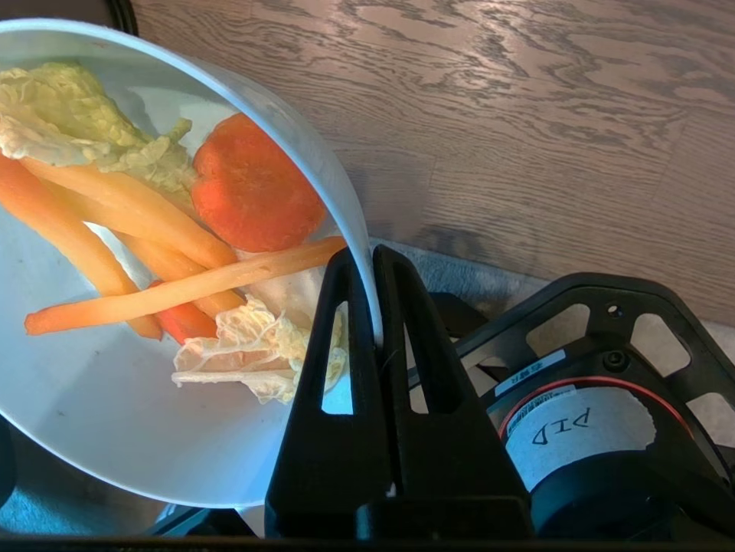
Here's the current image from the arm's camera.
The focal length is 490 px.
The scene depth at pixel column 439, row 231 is 30.3 inches.
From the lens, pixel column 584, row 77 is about 26.6 inches away.
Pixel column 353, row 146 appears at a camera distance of 29.1 inches.
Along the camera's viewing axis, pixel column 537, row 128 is 27.7 inches out.
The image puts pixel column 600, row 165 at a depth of 28.1 inches.
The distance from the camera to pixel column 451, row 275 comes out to 31.2 inches.
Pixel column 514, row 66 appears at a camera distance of 26.7 inches.
